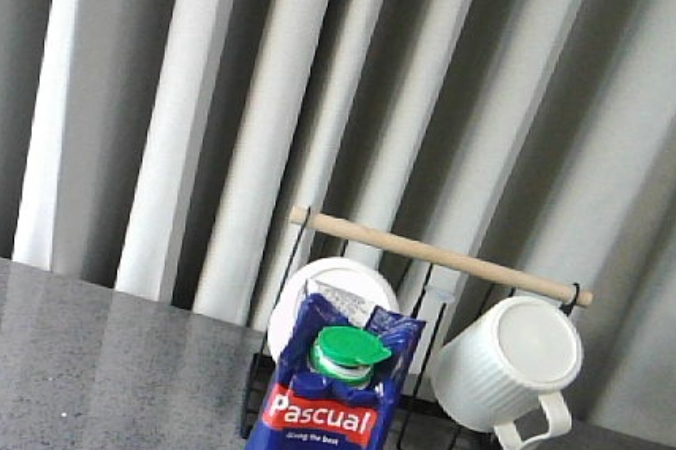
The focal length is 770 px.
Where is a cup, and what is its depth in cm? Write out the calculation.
Position in the image: (508, 366)
Endpoints: (462, 424), (576, 331)
Size in the image = √((576 - 462)² + (424 - 331)²) = 147 px
True size ≈ 11.6 cm
Depth = focal length × true size / size in the image = 770 × 11.6 / 147 = 60.8 cm
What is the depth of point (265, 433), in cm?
35.0
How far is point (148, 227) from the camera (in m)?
0.78
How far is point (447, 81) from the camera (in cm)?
71.8
